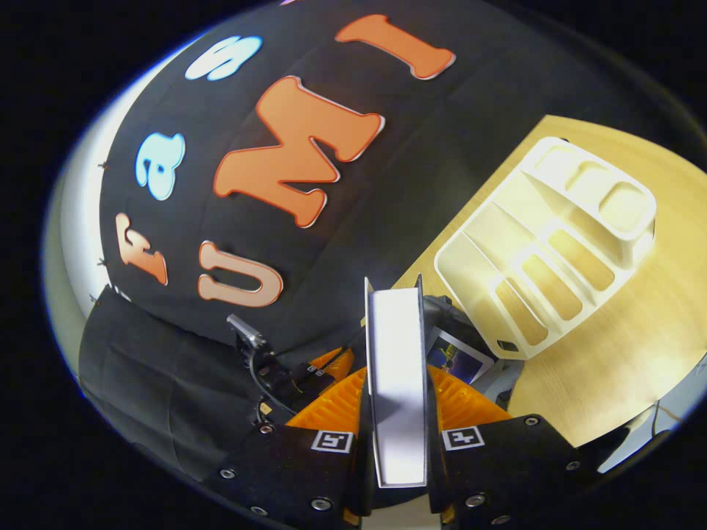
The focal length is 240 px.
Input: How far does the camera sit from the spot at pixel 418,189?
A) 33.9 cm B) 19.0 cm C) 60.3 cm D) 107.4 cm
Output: C
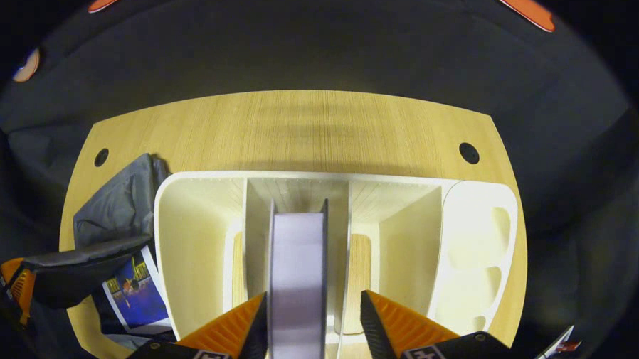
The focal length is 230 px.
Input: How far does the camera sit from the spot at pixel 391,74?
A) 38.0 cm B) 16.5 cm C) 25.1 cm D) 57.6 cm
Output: A
